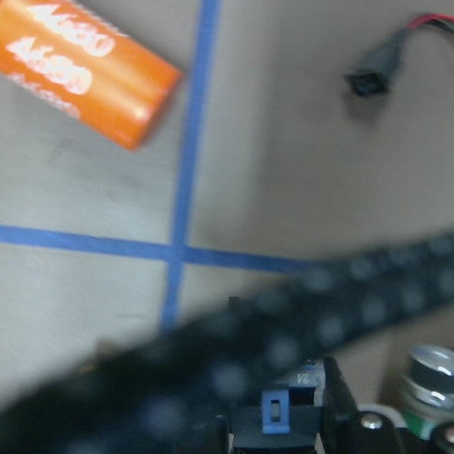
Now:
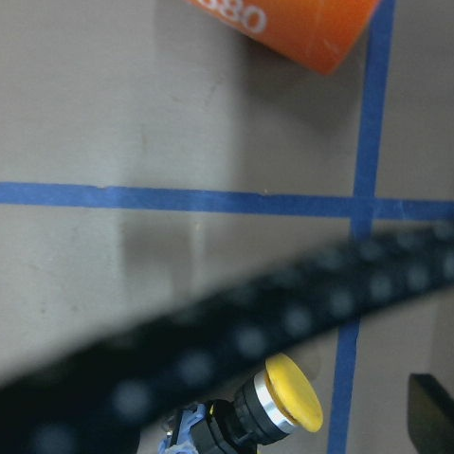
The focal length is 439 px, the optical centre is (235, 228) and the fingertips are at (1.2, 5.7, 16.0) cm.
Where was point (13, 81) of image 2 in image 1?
out of view
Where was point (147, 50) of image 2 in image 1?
[3, 118]
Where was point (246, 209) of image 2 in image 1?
[81, 248]
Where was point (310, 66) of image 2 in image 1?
[121, 146]
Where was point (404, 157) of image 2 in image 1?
[211, 216]
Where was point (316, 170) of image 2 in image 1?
[139, 221]
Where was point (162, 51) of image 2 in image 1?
[15, 120]
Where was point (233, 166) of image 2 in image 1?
[71, 213]
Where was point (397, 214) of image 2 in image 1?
[206, 261]
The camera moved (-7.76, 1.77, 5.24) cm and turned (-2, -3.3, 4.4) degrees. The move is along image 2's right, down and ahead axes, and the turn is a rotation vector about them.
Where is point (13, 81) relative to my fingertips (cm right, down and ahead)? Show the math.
Same point in image 1: out of view, so can't triangulate
Depth ≈ 18.8 cm
Right of the camera = (x - centre x) × depth / focal length = (13 - 235) × 18.8 / 439 = -9.5 cm
Down from the camera = (y - centre y) × depth / focal length = (81 - 228) × 18.8 / 439 = -6.3 cm
From the fingertips = (right, down, depth) - fingertips = (-9.5, -6.3, 18.8) - (1.2, 5.7, 16.0) = (-10.7, -12.0, 2.8) cm
Between the fingers? no
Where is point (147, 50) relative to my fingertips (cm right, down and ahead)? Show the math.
Same point in image 1: (3, 118)
Lens distortion: small
Corrected for the turn = (3, 118) rotated by (2, 3.3, -4.4) degrees = (25, 122)
Shift in x = 25 - 147 = -122 px
Pixels from centre = 25 - 235 = -210 px
Depth = (focal length × move right - pixels from centre × move ahead) / shift = (439 × (-7.76) - (-210) × 5.24) / (-122) = (-3406.64 - (-1100.4)) / (-122) = -2306.24 / (-122) = 18.9 cm
Right of the camera = (x - centre x) × depth / focal length = (147 - 235) × 18.9 / 439 = -3.8 cm
Down from the camera = (y - centre y) × depth / focal length = (50 - 228) × 18.9 / 439 = -7.7 cm
From the fingertips = (right, down, depth) - fingertips = (-3.8, -7.7, 18.9) - (1.2, 5.7, 16.0) = (-5.0, -13.4, 2.9) cm
Between the fingers? no
